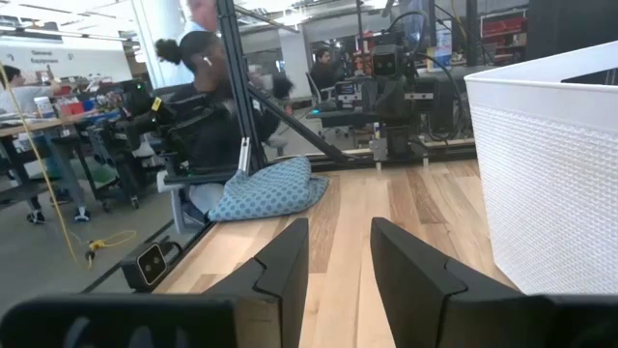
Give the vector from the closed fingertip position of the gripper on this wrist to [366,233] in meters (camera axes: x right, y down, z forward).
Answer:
(0.074, 0.069, 0.371)

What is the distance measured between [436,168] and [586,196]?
1.650 feet

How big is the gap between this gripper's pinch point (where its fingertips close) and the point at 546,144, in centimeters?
19.8

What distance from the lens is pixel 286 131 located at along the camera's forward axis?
828mm

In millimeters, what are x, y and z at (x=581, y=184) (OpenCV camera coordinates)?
(175, 5, 201)

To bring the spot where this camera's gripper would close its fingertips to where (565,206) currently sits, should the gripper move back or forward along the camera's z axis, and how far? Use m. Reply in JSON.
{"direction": "forward", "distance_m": 0.112}

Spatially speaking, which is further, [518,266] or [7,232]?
[7,232]

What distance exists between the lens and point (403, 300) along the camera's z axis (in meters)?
0.08

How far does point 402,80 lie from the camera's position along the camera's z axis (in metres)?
0.56

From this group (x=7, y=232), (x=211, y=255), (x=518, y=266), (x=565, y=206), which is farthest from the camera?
(x=7, y=232)

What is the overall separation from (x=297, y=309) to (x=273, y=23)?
4.83m

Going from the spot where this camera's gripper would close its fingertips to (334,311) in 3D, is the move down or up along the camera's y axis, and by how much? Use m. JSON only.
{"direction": "down", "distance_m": 0.126}

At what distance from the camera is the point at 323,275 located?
1.306ft

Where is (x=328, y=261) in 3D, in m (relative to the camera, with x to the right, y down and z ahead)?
(0.024, 0.115, 0.426)

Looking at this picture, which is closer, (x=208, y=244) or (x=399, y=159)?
(x=208, y=244)

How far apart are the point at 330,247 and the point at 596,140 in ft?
1.09

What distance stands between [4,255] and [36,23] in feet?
10.42

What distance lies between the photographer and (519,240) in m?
0.30

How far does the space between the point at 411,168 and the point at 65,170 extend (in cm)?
344.6

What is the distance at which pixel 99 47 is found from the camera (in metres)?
4.51

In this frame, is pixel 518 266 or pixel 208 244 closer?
pixel 518 266

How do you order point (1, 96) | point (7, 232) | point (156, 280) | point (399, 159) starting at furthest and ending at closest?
point (7, 232)
point (1, 96)
point (399, 159)
point (156, 280)

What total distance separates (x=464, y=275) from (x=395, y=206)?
50.1 cm

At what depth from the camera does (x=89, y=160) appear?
3.25 metres

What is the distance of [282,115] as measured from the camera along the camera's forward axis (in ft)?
2.48

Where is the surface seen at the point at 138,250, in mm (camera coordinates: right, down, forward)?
(-230, 99, 417)

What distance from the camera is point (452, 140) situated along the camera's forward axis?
0.80 m
